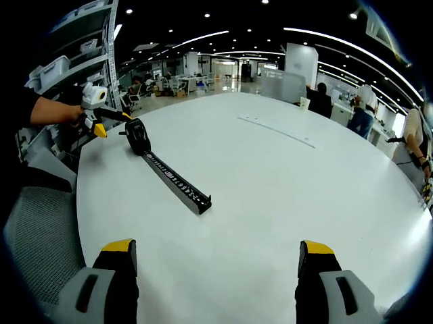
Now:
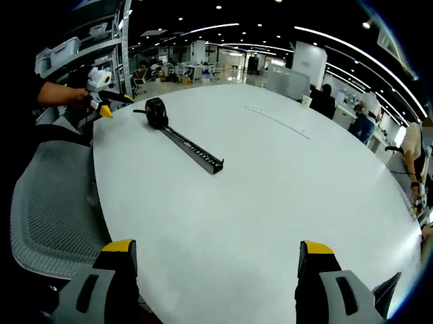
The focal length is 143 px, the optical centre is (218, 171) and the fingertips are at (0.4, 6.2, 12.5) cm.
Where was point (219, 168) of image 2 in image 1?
[205, 207]
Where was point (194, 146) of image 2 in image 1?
[176, 177]
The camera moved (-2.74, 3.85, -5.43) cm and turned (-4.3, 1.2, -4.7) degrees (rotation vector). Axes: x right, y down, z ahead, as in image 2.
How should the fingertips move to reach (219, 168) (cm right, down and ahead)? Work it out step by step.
In image 1: (205, 207)
Lens distortion: small
Without the rotation = (205, 207) rotated by (4.3, -1.2, 4.7) degrees = (200, 195)
Shift in y = 195 − 168 = 27 px
Pixels from centre = 195 − 171 = 24 px
Depth = (focal length × move down − pixels from centre × move ahead) ÷ shift = (143 × 3.85 − 24 × (-5.43)) ÷ 27 = (550.55 − (-130.32)) ÷ 27 = 680.87 ÷ 27 = 25.2 cm
Right of the camera = (x − centre x) × depth ÷ focal length = (219 − 218) × 25.2 ÷ 143 = 0.2 cm
Down from the camera = (y − centre y) × depth ÷ focal length = (168 − 171) × 25.2 ÷ 143 = -0.5 cm
From the fingertips = (right, down, depth) − fingertips = (0.2, -0.5, 25.2) − (0.4, 6.2, 12.5) = (-0.2, -6.7, 12.7) cm
Would the fingertips close on that exact spot? no
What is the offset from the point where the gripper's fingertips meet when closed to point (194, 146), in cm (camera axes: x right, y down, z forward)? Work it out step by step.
In image 1: (176, 177)
Lens distortion: small
Without the rotation = (176, 177) rotated by (4.3, -1.2, 4.7) degrees = (173, 163)
Shift in x = 173 − 194 = -21 px
Pixels from centre = 173 − 218 = -45 px
Depth = (focal length × move right − pixels from centre × move ahead) ÷ shift = (143 × (-2.74) − (-45) × (-5.43)) ÷ (-21) = (-391.82 − 244.35) ÷ (-21) = -636.17 ÷ (-21) = 30.3 cm
Right of the camera = (x − centre x) × depth ÷ focal length = (194 − 218) × 30.3 ÷ 143 = -5.1 cm
Down from the camera = (y − centre y) × depth ÷ focal length = (146 − 171) × 30.3 ÷ 143 = -5.3 cm
From the fingertips = (right, down, depth) − fingertips = (-5.1, -5.3, 30.3) − (0.4, 6.2, 12.5) = (-5.5, -11.5, 17.8) cm
Would the fingertips close on that exact spot? no
